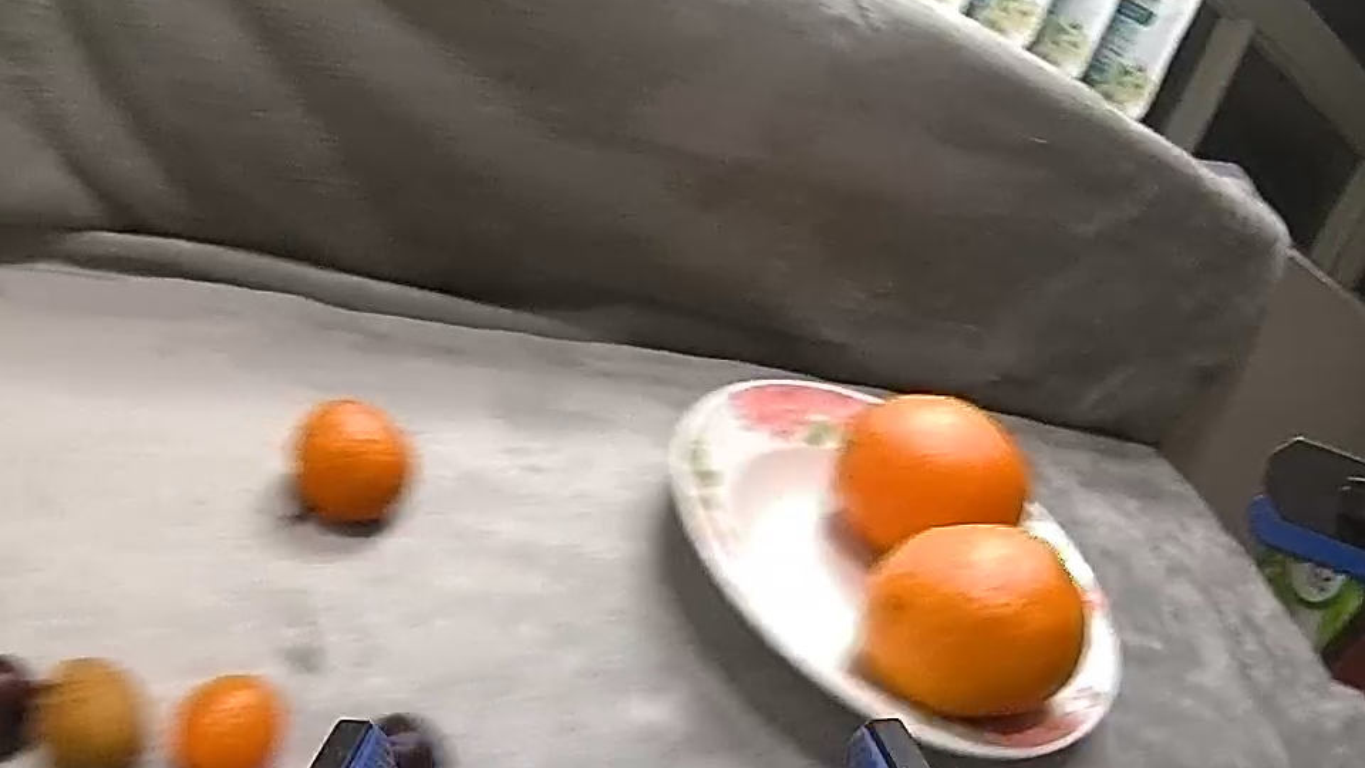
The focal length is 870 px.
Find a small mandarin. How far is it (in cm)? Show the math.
Location: (351, 458)
Edge pixels: (352, 400), (352, 524)
Size in pixels = 524 − 400 = 124 px
Real size ≈ 3.6 cm
Depth = focal length × real size ÷ size in pixels = 870 × 3.6 ÷ 124 = 25.3 cm
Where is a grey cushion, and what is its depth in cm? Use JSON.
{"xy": [425, 34], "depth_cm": 27.8}
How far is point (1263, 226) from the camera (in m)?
0.437
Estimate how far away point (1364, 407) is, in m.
0.606
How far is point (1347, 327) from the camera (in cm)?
52.9
